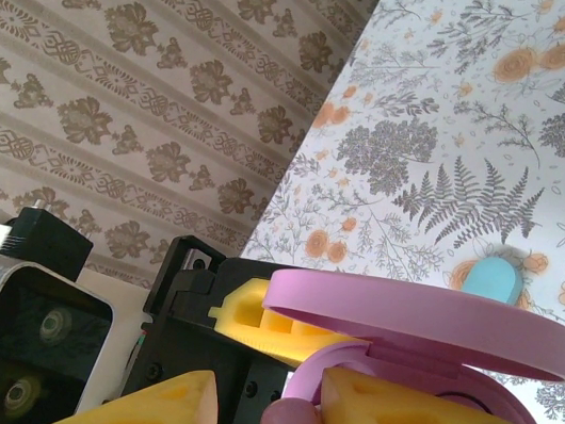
In this camera frame, is the pink case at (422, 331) above or below where the gripper is pointing, i.e. should it move up or down? Reply in plain English.
I'd say up.
Where's the pink case relative to the claw, left or right? Reply in plain English.
The answer is right.
